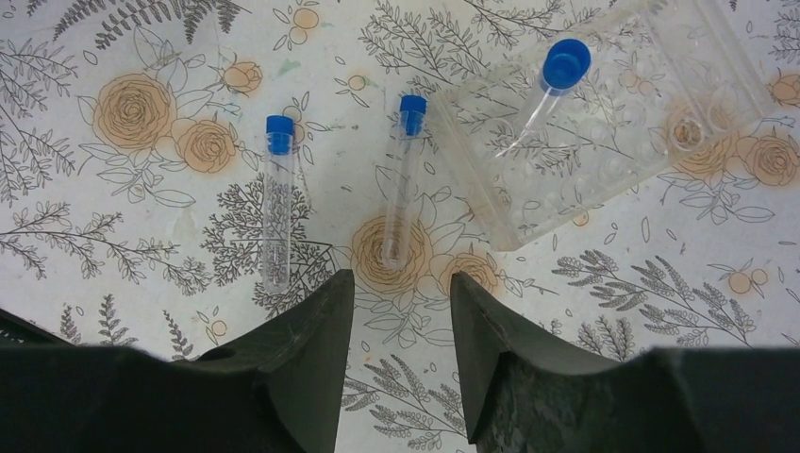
Could you tell me the width of the blue cap near column 568, row 61? [centimetres] -> 1.2 cm
What's the distance between the blue cap near column 568, row 61 and the floral table cover near column 145, row 82? [centimetres] -> 20.0 cm
closer to camera: the blue-capped tube near column 278, row 174 or the blue cap near column 568, row 61? -> the blue cap
